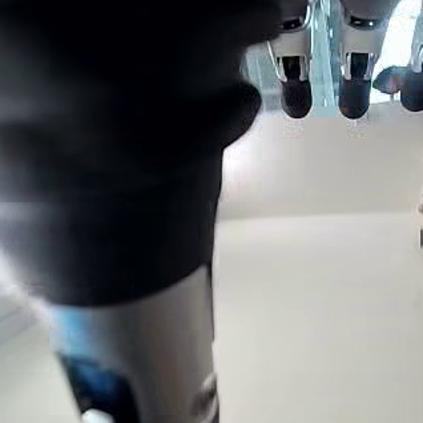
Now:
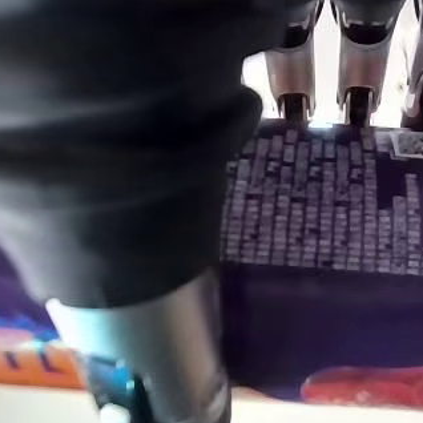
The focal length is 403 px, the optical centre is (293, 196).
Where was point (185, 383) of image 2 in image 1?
on the gripper
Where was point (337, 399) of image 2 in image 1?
out of view
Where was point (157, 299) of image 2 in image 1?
on the gripper
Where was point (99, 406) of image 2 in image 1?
on the gripper
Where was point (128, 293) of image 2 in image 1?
on the gripper
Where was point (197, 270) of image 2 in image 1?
on the gripper
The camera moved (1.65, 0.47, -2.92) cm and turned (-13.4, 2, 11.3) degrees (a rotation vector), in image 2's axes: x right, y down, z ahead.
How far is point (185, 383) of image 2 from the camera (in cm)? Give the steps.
In image 1: it moves with the camera, so can't triangulate
Depth ≈ 7.6 cm
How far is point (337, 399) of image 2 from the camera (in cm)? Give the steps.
In image 1: out of view, so can't triangulate
Depth ≈ 10.0 cm
